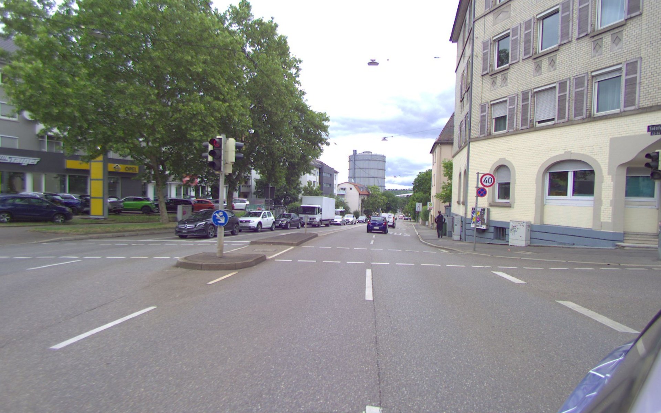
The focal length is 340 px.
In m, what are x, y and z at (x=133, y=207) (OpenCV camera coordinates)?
(-17.27, 0.42, 30.55)

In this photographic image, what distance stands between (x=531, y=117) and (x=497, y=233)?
537cm

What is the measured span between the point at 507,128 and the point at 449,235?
999 cm

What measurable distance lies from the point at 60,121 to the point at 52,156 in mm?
18332

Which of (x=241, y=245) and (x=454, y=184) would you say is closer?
(x=241, y=245)

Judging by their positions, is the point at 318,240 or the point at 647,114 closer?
the point at 647,114

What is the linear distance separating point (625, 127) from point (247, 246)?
14057mm

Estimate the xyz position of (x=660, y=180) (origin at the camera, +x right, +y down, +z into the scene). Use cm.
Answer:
(1173, -73, 1199)

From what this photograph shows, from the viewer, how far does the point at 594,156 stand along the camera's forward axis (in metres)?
12.7

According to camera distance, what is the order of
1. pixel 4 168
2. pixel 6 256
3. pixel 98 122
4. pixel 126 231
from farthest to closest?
pixel 4 168, pixel 126 231, pixel 98 122, pixel 6 256

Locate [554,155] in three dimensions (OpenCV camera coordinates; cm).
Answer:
(941, -186, 1408)

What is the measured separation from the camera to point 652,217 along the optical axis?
12016 mm

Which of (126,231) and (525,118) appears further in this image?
(126,231)

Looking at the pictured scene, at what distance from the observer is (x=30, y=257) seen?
10302 millimetres

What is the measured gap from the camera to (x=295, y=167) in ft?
108

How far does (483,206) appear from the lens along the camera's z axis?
17377 mm

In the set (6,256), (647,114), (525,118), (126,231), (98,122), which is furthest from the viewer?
(126,231)

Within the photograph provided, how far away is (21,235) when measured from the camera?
51.9ft

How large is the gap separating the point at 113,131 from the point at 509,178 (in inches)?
810

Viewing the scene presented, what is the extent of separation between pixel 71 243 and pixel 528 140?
20.4 m

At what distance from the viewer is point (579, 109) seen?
13187 mm

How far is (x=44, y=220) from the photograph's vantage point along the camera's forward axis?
2119 cm

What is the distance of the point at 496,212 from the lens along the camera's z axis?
16767mm
